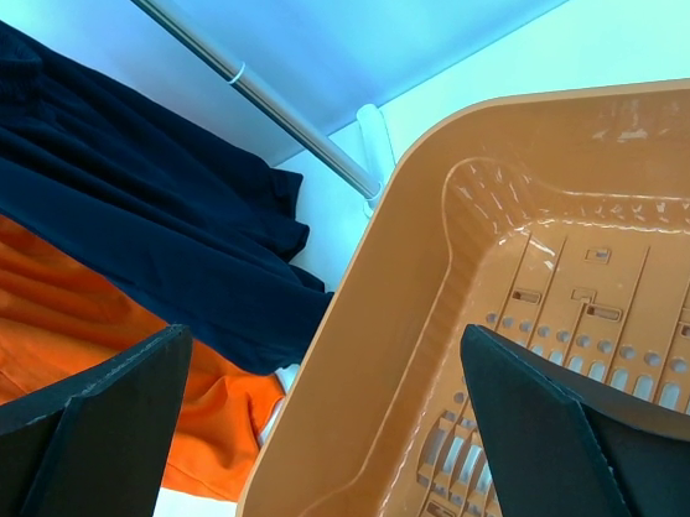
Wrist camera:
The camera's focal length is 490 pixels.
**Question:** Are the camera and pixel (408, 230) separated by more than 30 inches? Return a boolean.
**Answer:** false

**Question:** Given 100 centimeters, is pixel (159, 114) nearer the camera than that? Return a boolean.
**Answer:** true

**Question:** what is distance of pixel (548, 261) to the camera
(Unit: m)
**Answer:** Estimated at 0.426 meters.

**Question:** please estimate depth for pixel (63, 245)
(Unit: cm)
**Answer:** It's 32.4 centimeters away.

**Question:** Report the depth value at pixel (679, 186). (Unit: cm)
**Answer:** It's roughly 34.0 centimeters from the lens.

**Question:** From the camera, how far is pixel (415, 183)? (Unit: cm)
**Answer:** It's 39.0 centimeters away.

